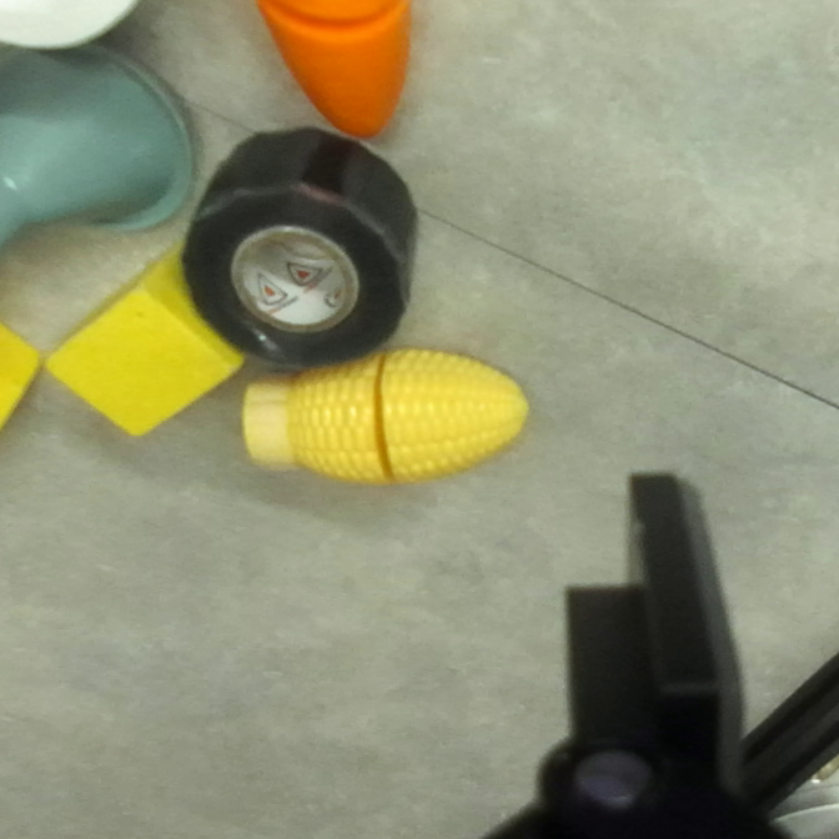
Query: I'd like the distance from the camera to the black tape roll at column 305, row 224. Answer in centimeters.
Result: 32.4 centimeters
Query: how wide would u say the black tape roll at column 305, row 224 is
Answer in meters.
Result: 0.053 meters
